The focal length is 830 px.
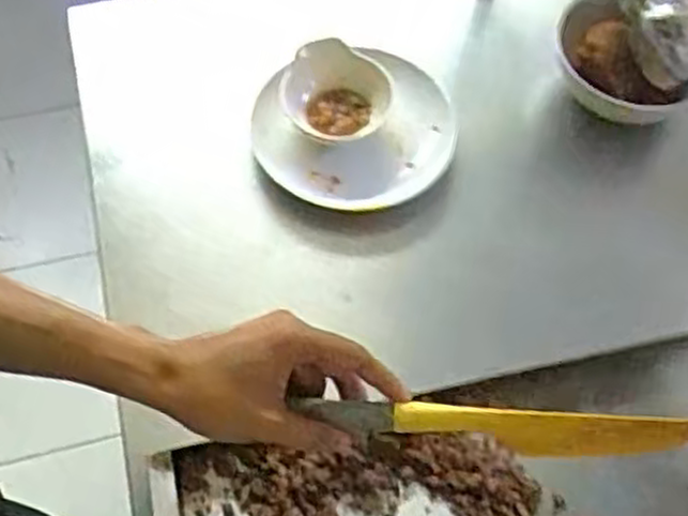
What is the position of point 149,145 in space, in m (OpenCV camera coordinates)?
(-0.281, -0.163, 1.199)

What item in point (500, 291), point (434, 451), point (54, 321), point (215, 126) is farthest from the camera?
point (215, 126)

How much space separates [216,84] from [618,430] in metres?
0.783

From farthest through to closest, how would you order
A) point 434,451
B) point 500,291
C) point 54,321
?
point 500,291
point 434,451
point 54,321

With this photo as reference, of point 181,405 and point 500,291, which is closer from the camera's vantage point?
point 181,405

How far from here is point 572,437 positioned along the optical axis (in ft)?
1.801

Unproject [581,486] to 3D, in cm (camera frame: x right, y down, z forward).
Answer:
(18.9, 18.1, 65.1)

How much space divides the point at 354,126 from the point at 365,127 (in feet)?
0.034

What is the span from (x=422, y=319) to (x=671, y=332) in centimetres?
22.9

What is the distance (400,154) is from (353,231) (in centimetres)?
9.7

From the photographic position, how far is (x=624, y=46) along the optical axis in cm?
80.2

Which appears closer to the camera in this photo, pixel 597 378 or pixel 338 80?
pixel 597 378

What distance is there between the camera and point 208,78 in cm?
113.6

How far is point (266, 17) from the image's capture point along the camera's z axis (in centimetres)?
103.7

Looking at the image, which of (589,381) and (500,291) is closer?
(589,381)

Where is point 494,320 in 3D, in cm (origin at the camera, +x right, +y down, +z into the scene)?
(14.7, 6.1, 79.9)

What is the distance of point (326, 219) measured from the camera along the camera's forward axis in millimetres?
792

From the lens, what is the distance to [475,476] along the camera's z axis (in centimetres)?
64.7

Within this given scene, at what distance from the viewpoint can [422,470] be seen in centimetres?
65.0

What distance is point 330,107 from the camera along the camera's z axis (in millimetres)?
804

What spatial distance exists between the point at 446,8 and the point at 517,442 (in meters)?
0.581

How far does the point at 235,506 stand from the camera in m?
0.637

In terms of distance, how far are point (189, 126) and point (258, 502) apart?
66.9 cm
